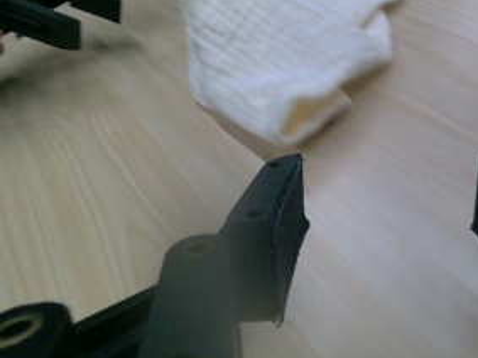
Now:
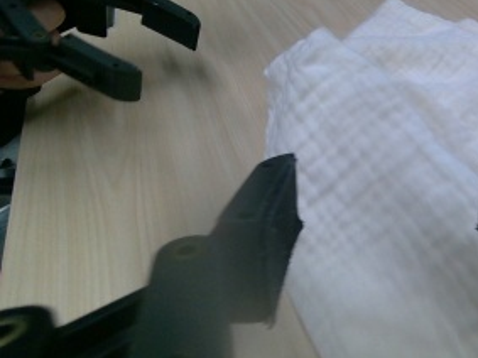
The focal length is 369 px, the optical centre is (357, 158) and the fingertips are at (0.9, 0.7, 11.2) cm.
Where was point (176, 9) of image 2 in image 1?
out of view
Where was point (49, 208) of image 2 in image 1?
[14, 156]
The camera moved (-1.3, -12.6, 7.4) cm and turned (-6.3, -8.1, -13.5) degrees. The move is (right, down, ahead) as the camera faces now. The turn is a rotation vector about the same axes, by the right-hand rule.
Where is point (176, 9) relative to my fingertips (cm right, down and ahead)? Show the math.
Same point in image 1: out of view, so can't triangulate
Depth by eye ≈ 25.6 cm
Right of the camera ≈ -12.7 cm
Down from the camera ≈ -10.5 cm
From the fingertips = (right, down, depth) - fingertips = (-12.7, -10.5, 25.6) - (0.9, 0.7, 11.2) = (-13.6, -11.2, 14.4) cm
Would the fingertips close on that exact spot? no
